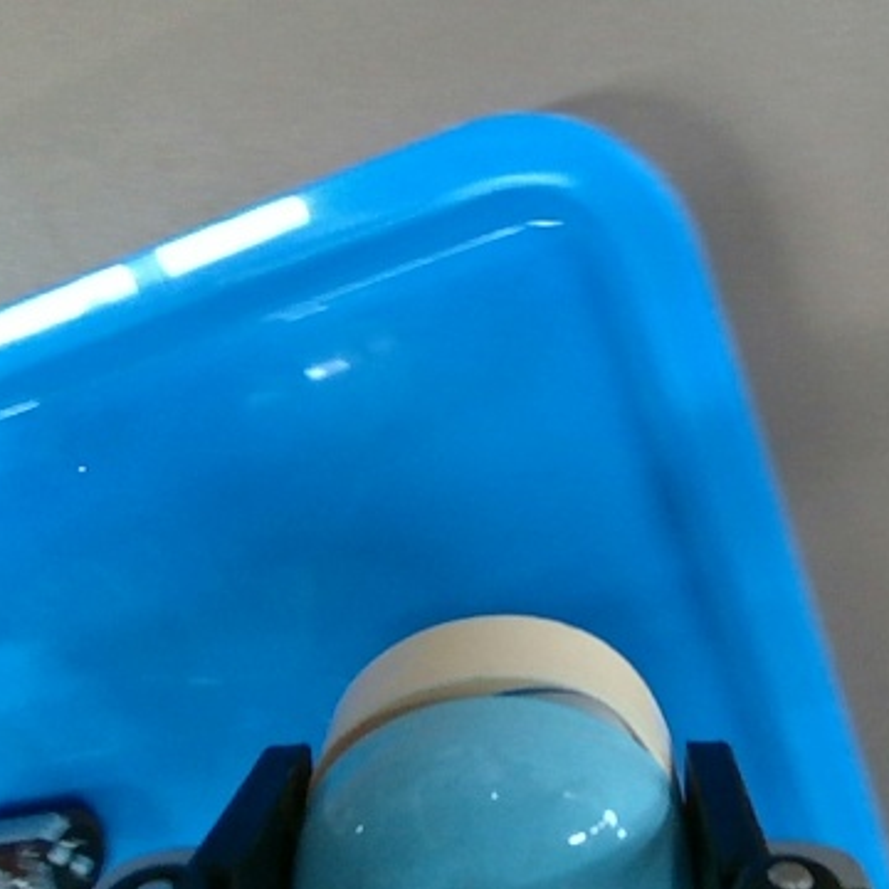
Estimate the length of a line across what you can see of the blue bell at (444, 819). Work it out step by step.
Actual span ≈ 5.2 cm
Edges: (304, 819), (682, 819)
Apparent span = 682 − 304 = 378 px
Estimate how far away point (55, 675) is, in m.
0.280
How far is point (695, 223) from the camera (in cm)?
21.8
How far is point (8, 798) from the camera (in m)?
0.294
